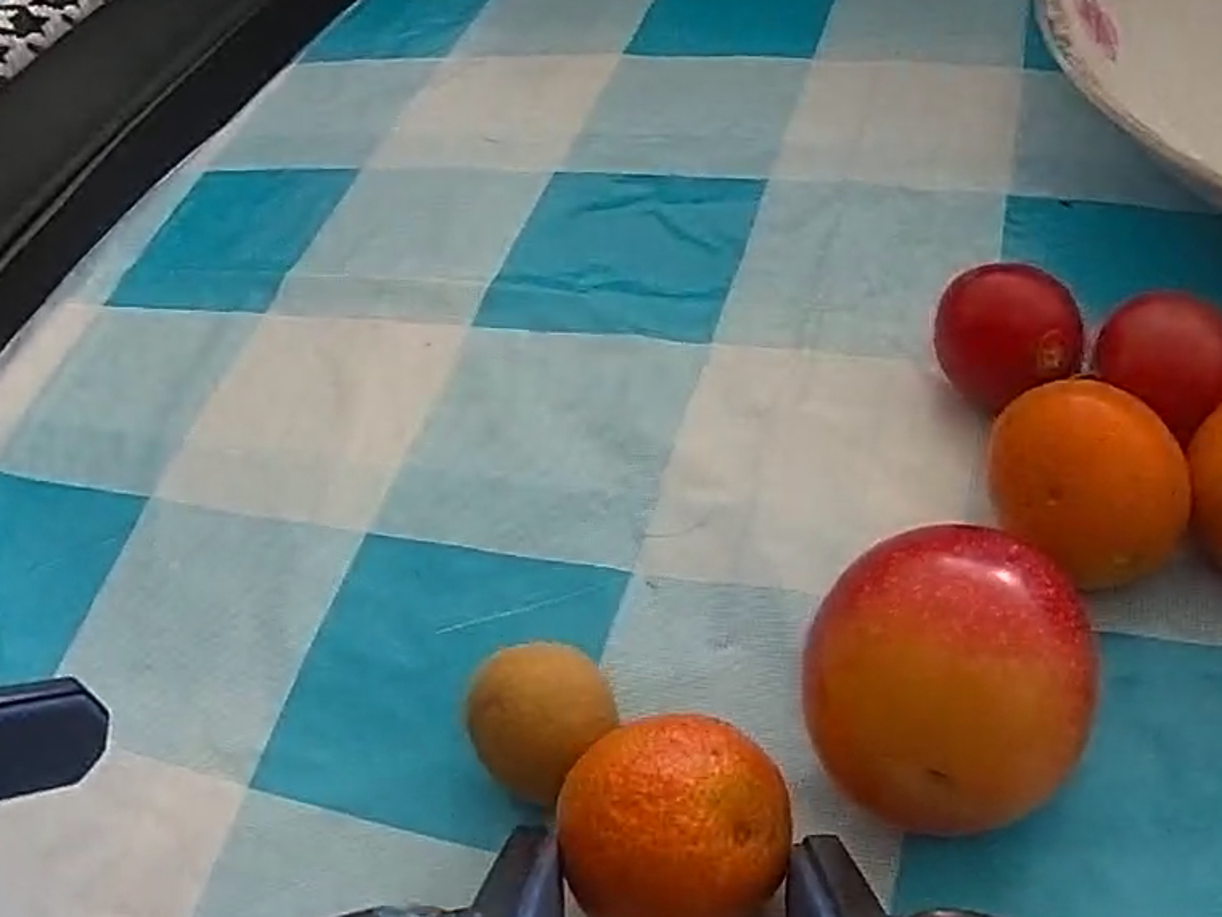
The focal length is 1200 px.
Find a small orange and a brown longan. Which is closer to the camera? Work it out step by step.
Small orange: pixel (674, 834), depth ≈ 13.1 cm
Brown longan: pixel (536, 721), depth ≈ 17.5 cm
Comparison: 13.1 < 17.5
Answer: small orange
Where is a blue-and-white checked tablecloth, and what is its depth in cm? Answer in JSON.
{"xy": [370, 364], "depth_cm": 25.3}
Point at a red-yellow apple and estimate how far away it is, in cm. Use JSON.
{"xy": [949, 678], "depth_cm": 14.7}
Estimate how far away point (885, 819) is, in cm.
16.2
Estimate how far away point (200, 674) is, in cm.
21.3
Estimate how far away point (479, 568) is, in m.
0.216
